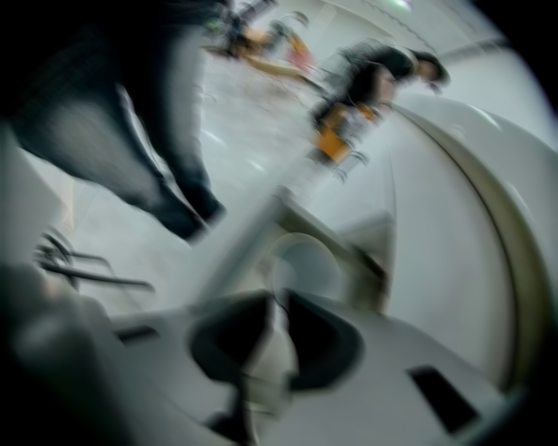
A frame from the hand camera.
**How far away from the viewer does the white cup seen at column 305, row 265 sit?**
13.1 cm

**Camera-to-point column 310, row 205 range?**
58.7 cm

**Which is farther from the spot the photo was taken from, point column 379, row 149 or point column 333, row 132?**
point column 333, row 132

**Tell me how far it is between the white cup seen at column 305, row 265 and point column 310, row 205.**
49.0 cm

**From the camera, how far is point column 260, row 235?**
15.2 cm

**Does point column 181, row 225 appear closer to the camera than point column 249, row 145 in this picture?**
yes

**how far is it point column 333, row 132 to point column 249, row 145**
68.6 cm

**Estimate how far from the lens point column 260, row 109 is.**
123.2 cm

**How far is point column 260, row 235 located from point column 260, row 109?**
176.8 cm

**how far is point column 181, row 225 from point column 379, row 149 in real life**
79.1 cm

